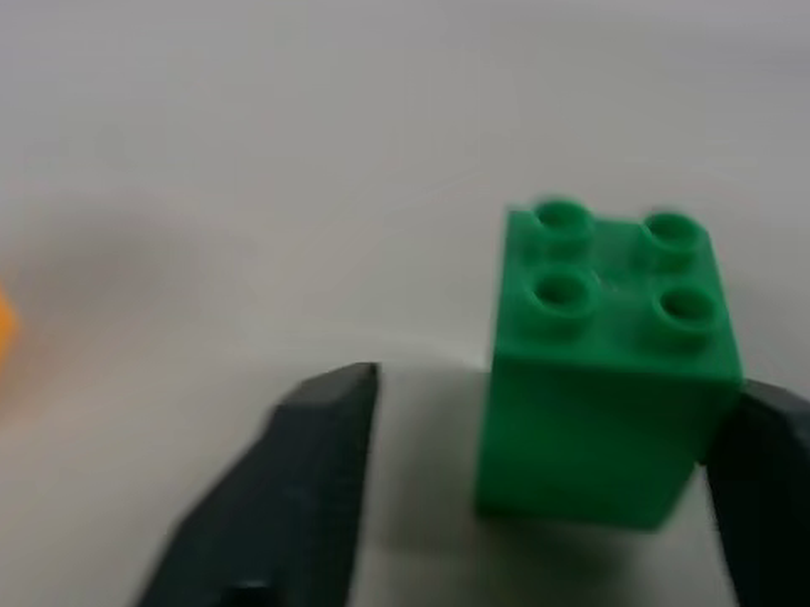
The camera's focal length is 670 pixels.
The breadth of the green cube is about 3 centimetres.
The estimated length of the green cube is 5 centimetres.
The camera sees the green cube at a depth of 8 centimetres.
